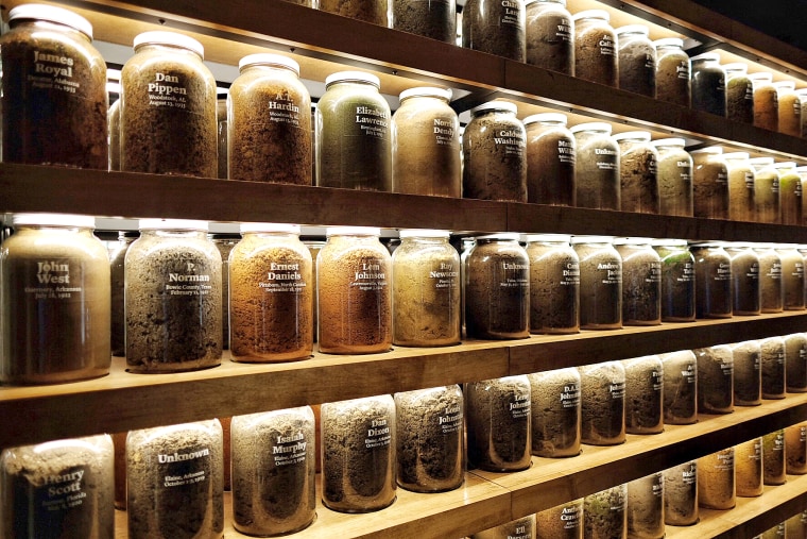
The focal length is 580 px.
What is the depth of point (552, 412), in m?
1.407
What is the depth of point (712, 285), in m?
1.832
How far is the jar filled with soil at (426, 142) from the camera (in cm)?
122.8
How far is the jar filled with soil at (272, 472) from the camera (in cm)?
102.0
